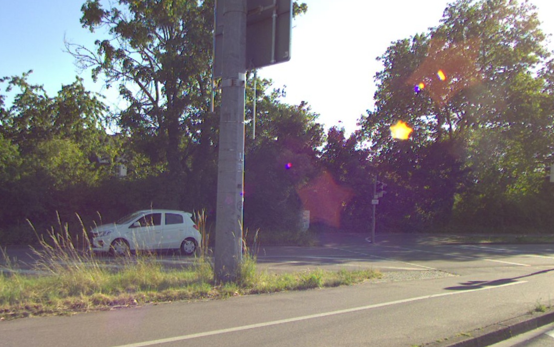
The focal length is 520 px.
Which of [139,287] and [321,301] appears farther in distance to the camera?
[321,301]

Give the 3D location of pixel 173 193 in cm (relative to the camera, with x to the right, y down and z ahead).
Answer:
(-447, 80, 2208)

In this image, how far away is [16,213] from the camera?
726 inches

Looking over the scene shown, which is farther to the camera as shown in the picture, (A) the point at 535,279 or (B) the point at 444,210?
(B) the point at 444,210

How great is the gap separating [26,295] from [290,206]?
77.6ft

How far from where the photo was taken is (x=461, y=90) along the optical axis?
3447 cm

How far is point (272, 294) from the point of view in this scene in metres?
8.59

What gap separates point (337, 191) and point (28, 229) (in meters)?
21.8

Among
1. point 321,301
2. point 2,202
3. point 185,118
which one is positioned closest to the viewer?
point 321,301

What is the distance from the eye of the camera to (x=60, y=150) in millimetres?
22431

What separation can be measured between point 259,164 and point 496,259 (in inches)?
408

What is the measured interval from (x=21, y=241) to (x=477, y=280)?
14.5 metres

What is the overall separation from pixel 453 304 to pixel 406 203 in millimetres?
30896

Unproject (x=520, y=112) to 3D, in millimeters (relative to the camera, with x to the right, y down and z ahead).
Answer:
(14606, -3448, 35254)

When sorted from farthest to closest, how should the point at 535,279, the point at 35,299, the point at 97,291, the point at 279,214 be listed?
the point at 279,214, the point at 535,279, the point at 97,291, the point at 35,299

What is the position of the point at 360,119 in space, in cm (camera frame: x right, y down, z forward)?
(638, -401, 4305)

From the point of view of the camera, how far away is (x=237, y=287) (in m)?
8.57

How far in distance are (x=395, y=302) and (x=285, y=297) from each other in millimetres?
1663

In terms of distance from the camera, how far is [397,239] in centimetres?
2884

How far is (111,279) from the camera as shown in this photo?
818cm

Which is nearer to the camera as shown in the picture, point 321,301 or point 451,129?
point 321,301

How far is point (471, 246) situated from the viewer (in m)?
25.5

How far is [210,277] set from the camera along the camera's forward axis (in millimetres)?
8966
